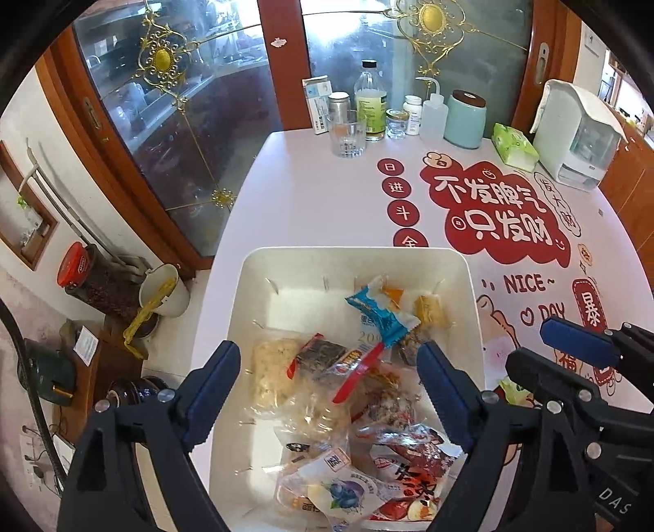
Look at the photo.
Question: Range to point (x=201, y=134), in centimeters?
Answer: Around 61.5 cm

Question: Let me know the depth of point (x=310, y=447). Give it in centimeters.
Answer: Around 19.4 cm

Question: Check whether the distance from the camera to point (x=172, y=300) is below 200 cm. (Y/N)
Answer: Y

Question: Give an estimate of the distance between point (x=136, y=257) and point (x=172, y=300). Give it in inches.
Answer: Around 12.7 in

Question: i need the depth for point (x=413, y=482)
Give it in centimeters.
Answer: Around 15.7 cm

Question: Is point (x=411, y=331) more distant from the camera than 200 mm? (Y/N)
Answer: Y

